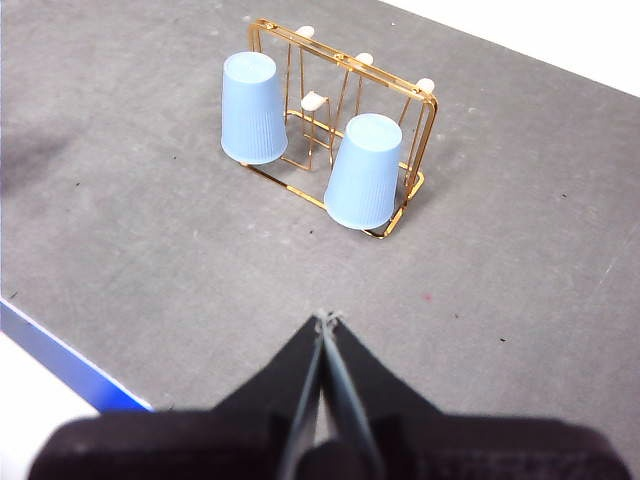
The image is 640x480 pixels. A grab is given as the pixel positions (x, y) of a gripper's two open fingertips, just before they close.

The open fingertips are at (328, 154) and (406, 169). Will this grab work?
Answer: Yes

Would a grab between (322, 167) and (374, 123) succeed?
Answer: No

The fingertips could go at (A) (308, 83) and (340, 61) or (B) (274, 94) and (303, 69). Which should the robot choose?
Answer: A

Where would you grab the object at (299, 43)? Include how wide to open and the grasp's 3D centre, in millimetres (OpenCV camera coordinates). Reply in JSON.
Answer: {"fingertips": [[329, 87], [344, 71]], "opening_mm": 33, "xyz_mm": [10, -171, 483]}

